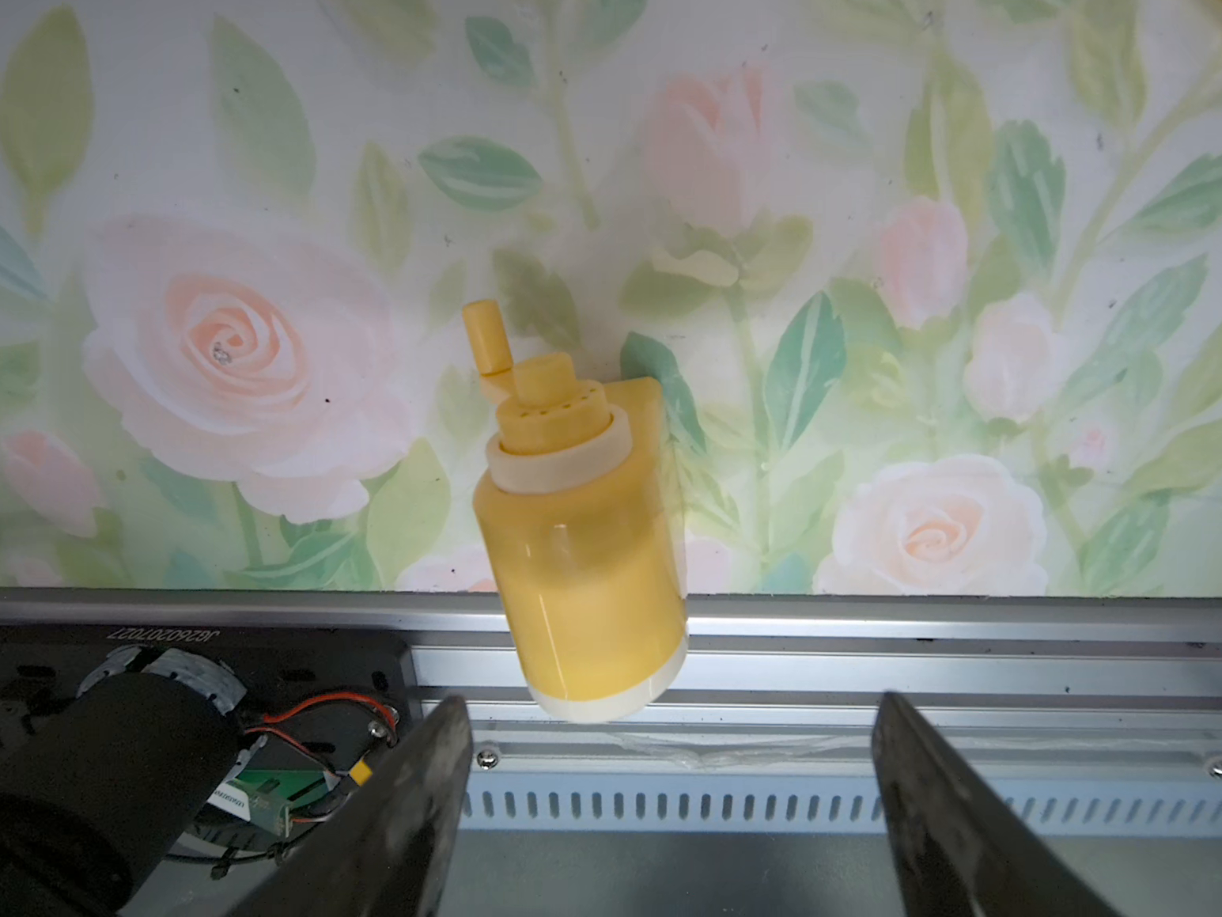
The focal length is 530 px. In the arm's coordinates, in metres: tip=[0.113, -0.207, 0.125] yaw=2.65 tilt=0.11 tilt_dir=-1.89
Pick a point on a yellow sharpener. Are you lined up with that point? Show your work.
Yellow sharpener: pixel (570, 513)
Spot straight below the gripper: (684, 453)
Error right in the picture: about -0.025 m
Error up in the picture: about 0.023 m (measured in the arm's xy plane; from this camera angle, the point appears below the landing spot)
Picture right, in the arm's axes = (cos(yaw), sin(yaw)) = (cos(2.65), sin(2.65)) = (-0.882, 0.472)
Picture up, in the arm's axes = (-sin(yaw), cos(yaw)) = (-0.472, -0.882)
Move = error right * picture right + error up * picture up = -0.025 * (-0.882, 0.472) + 0.023 * (-0.472, -0.882) = (0.011, -0.032) m
Goal = tip + move = (0.113, -0.207) + (0.011, -0.032) = (0.124, -0.239) m
Length of the move = sqrt(0.011^2 + (-0.032)^2) = 0.034 m
Lined up (within 0.02 m)? 0.034 >= 0.02, so no
